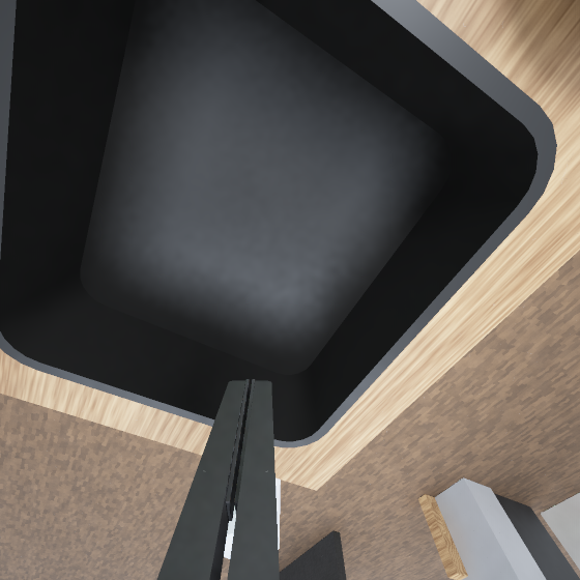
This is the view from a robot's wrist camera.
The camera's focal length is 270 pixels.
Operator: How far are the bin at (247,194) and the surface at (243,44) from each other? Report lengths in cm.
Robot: My estimate is 7.8 centimetres.
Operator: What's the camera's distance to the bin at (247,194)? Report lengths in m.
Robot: Looks like 0.183 metres.
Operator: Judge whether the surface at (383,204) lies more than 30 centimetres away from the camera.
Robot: No
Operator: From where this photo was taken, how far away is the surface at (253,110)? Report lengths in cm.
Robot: Close to 16.1 centimetres.
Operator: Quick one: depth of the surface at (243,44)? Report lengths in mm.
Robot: Estimated at 147 millimetres.
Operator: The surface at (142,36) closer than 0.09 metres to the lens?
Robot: No
